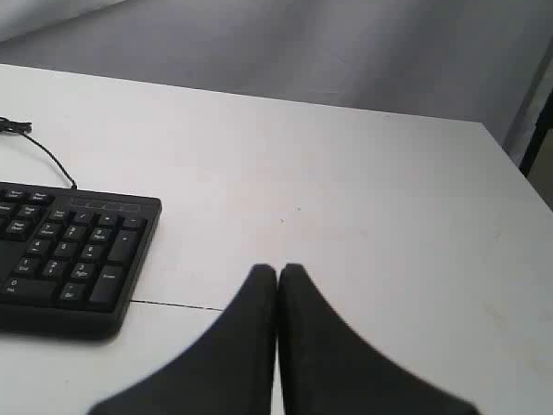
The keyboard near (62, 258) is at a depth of 32.5cm.
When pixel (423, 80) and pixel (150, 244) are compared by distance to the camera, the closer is pixel (150, 244).
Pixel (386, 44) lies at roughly 93.8cm from the camera.
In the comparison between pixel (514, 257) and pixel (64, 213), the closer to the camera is pixel (64, 213).
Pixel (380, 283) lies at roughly 38.2cm from the camera.
